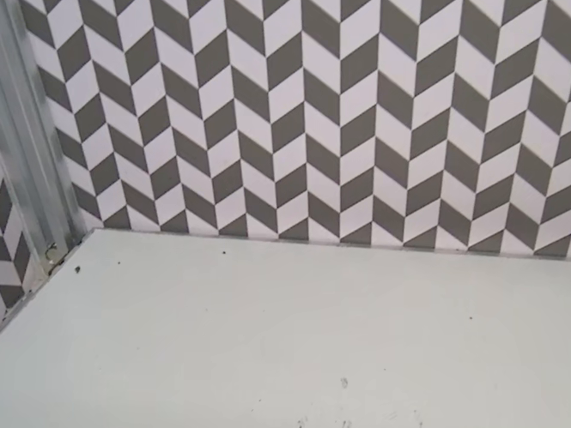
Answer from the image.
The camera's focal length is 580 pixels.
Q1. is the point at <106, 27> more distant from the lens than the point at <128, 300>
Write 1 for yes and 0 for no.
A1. 1

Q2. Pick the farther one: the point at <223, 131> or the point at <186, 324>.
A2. The point at <223, 131>

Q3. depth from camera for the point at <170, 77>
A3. 449 mm

